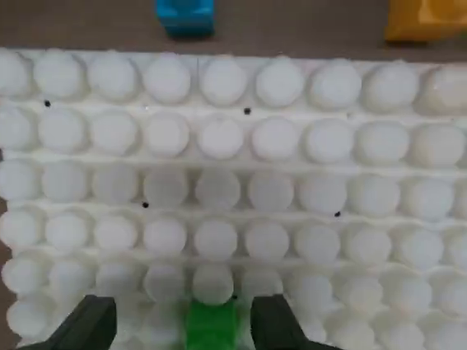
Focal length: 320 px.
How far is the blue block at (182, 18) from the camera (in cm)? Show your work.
Real size: about 3.0 cm
Endpoints: (159, 18), (212, 18)
Size in pixels = 212 - 159 = 53 px
Distance = focal length * real size / size in pixels = 320 * 3.0 / 53 = 18.1 cm
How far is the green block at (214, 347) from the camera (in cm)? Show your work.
Real size: about 2.9 cm
Endpoints: (185, 346), (235, 349)
Size in pixels = sqrt((235 - 185)^2 + (349 - 346)^2) = 50 px
Distance = focal length * real size / size in pixels = 320 * 2.9 / 50 = 18.6 cm
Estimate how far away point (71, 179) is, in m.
0.193
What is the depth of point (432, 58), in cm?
20.5
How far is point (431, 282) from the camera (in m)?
0.203
